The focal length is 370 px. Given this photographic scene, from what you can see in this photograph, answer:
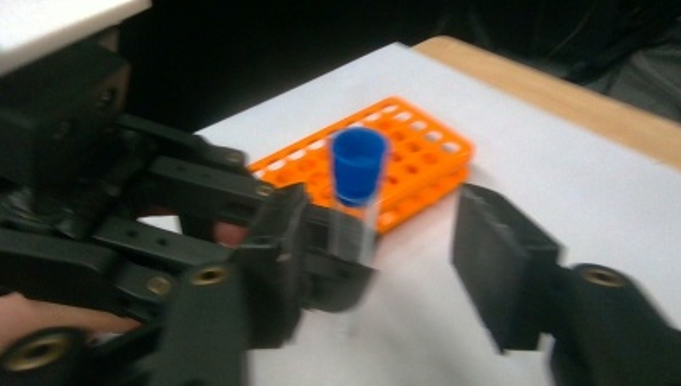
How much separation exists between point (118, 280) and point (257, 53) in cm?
96.9

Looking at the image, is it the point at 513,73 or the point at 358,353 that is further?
the point at 513,73

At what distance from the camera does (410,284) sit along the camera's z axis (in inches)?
11.64

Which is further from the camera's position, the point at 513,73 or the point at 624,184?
the point at 513,73

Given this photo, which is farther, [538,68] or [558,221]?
[538,68]

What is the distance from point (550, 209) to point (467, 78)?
0.786ft

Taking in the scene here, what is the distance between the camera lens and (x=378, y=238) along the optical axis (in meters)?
0.329

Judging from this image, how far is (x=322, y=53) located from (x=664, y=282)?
3.457ft

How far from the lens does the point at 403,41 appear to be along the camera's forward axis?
142.8 centimetres

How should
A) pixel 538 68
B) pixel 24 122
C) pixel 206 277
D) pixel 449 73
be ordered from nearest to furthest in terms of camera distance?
pixel 206 277 → pixel 24 122 → pixel 449 73 → pixel 538 68

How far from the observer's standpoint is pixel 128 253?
11.5 cm

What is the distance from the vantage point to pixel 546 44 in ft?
4.511

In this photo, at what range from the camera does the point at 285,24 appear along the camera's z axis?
1012 mm

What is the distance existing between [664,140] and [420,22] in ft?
4.048

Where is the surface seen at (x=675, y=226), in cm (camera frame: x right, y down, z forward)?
(27.1, 2.7, 29.1)

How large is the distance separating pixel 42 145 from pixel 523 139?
0.404 metres

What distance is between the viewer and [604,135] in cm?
40.4

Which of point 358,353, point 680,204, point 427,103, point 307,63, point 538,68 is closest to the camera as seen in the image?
point 358,353

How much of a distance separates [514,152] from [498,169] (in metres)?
0.032

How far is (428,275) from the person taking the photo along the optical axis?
0.298 metres

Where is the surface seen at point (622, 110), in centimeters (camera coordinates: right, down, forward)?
(33.6, -9.8, 42.8)

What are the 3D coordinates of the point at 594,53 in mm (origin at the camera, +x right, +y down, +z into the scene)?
(967, -533, 1372)

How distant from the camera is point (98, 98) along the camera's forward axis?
0.128 meters
